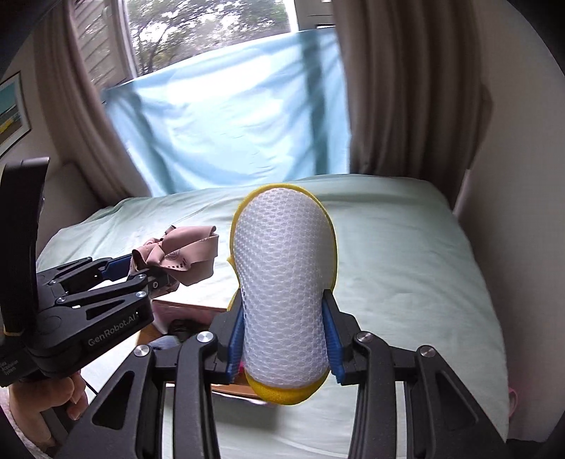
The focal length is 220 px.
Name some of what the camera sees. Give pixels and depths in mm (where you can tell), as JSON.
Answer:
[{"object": "open cardboard box", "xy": [184, 314], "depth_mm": 450}, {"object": "pink cloth", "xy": [184, 254], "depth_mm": 158}, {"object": "wall", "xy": [523, 124]}]

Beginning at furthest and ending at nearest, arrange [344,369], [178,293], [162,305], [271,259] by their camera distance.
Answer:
[178,293], [162,305], [271,259], [344,369]

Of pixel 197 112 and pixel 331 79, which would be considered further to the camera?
pixel 197 112

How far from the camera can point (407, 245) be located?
530mm

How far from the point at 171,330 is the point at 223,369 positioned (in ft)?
1.635

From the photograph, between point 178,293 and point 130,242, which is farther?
point 130,242

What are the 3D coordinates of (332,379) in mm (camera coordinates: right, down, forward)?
(95, 270, 352)

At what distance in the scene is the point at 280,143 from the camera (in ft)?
3.075

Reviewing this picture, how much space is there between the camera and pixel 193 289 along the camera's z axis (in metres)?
0.550

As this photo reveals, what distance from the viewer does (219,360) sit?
6.9 cm

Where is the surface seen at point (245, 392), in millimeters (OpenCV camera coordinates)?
(-60, 244, 283)

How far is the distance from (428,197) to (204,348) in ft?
2.579

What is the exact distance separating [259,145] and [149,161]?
65.8cm

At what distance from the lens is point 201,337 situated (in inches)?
2.95

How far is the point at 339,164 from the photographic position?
954 mm

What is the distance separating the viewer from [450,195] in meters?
0.715

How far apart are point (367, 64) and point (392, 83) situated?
3.86 inches

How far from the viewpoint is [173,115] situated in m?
0.834
